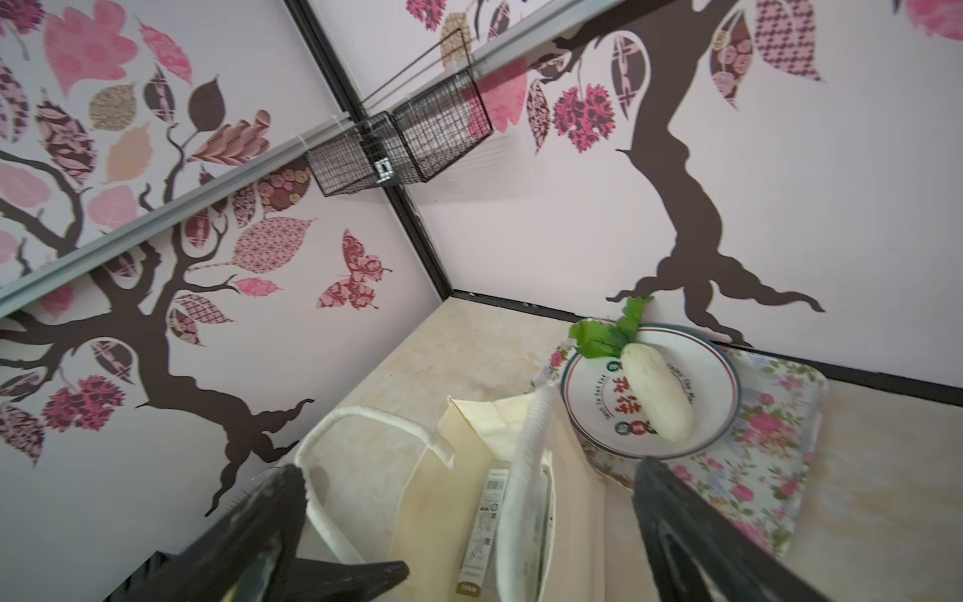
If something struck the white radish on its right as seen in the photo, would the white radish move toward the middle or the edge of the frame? the middle
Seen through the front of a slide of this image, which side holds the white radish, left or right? right
